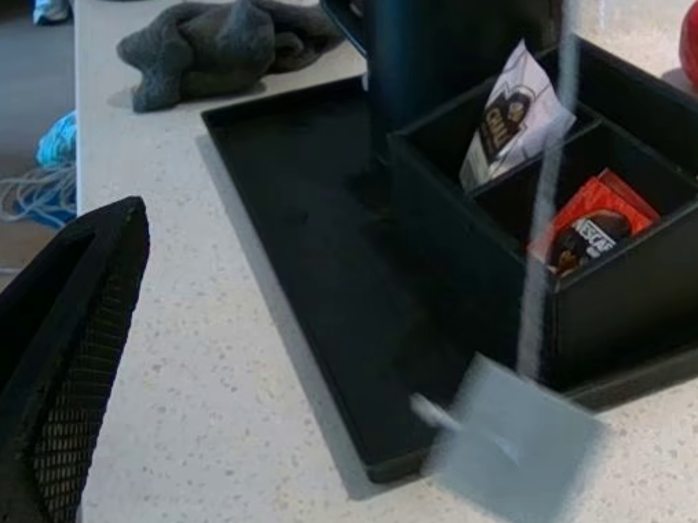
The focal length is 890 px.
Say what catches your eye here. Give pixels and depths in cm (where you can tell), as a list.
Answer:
- blurred grey square (518, 443)
- black compartment box (629, 299): 37.8 cm
- black tray (298, 218): 54.9 cm
- thin white string (562, 121)

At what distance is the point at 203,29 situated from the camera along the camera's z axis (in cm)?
69.9

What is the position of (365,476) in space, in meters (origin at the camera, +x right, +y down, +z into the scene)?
(0.008, 0.091, 0.380)

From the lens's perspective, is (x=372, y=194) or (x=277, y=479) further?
(x=372, y=194)

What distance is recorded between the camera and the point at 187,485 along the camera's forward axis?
0.388 m

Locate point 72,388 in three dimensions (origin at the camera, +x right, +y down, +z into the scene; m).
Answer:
(-0.030, 0.014, 0.099)

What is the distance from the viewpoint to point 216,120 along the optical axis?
66.0cm

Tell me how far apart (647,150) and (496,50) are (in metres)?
0.134

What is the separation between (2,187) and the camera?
2438 mm

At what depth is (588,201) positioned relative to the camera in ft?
1.410

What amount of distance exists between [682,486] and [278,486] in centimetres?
16.7

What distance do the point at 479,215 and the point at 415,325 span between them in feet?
0.238

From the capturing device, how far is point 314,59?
29.82 inches

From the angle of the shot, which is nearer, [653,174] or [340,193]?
[653,174]

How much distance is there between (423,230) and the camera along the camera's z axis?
1.587ft

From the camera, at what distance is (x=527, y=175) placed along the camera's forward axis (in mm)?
434

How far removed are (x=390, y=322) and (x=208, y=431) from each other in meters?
0.106

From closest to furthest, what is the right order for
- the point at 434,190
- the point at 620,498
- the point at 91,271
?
1. the point at 91,271
2. the point at 620,498
3. the point at 434,190
